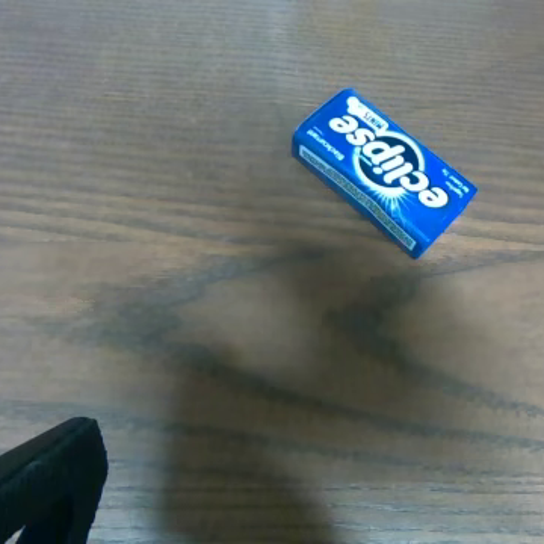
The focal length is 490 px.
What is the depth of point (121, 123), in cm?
23.5
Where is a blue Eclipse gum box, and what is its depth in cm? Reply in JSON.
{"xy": [377, 166], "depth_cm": 20.9}
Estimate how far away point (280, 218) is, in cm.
22.3
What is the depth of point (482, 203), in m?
0.234
